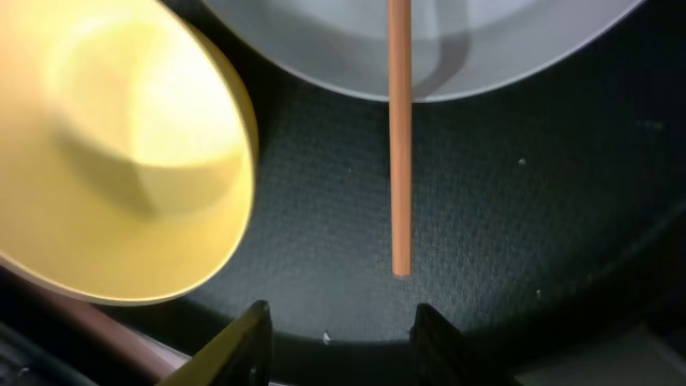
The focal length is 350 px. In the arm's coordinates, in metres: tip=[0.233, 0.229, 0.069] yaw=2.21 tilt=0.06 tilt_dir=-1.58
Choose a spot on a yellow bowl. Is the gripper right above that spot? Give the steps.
Yellow bowl: pixel (130, 127)
Spot straight below the gripper: (348, 201)
Gap right in the image ~ -0.098 m
Gap up in the image ~ 0.036 m
Image right, in the arm's axes = (cos(yaw), sin(yaw)) = (cos(2.21), sin(2.21)) = (-0.597, 0.803)
Image up, in the arm's axes = (-sin(yaw), cos(yaw)) = (-0.803, -0.597)
Move = gap right * image right + gap up * image up = -0.098 * (-0.597, 0.803) + 0.036 * (-0.803, -0.597) = (0.030, -0.100) m
Target = tip + move = (0.233, 0.229) + (0.030, -0.100) = (0.263, 0.129) m
Length of the move = sqrt(0.030**2 + (-0.100)**2) = 0.104 m
Lined up (within 0.02 m)? 0.104 >= 0.02, so no
